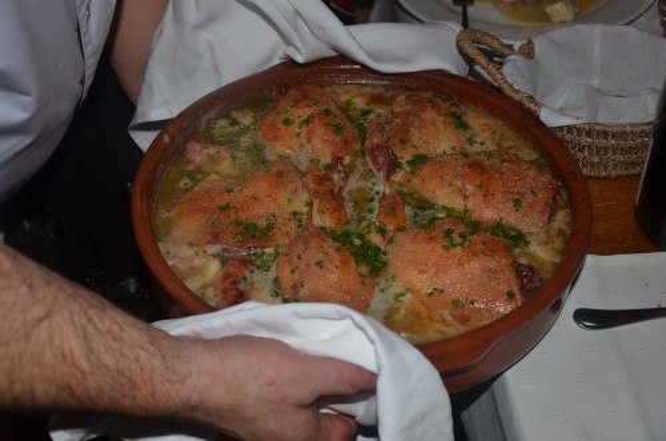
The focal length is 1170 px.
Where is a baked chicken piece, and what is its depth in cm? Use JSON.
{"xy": [488, 188], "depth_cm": 104.8}
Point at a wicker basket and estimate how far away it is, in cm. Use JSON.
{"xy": [576, 136], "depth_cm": 113.0}
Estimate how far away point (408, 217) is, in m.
1.051
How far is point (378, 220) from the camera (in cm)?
104.0
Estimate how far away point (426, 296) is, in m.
0.981
